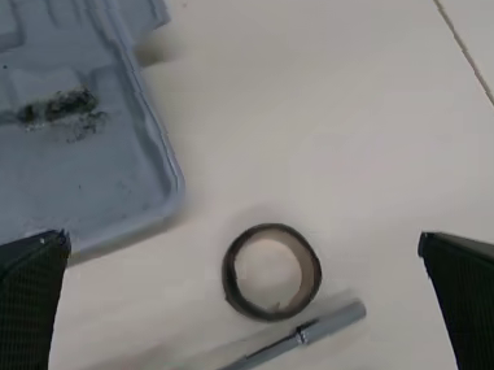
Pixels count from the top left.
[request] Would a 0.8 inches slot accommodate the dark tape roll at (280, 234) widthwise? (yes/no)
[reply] no
